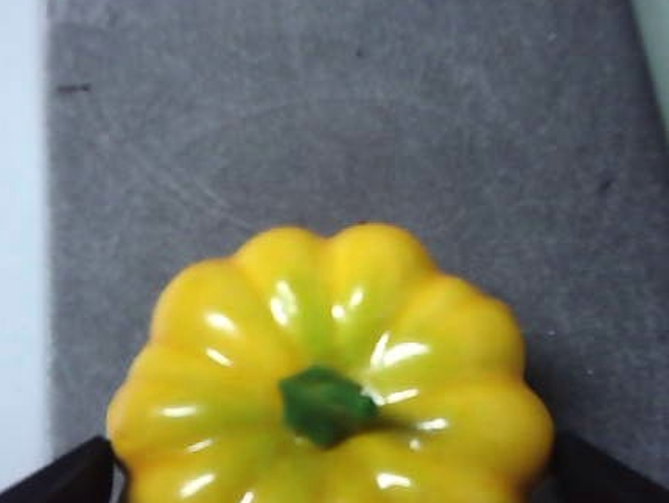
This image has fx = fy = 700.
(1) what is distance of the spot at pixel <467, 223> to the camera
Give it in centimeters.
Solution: About 17.5 centimeters
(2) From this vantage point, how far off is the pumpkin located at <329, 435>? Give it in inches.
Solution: About 4.0 inches
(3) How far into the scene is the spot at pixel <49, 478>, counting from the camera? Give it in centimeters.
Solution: About 10.3 centimeters
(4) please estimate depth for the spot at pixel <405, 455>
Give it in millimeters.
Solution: About 101 millimeters
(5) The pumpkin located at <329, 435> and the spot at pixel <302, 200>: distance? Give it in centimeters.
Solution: About 8.9 centimeters
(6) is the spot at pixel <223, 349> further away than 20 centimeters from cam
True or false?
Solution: False
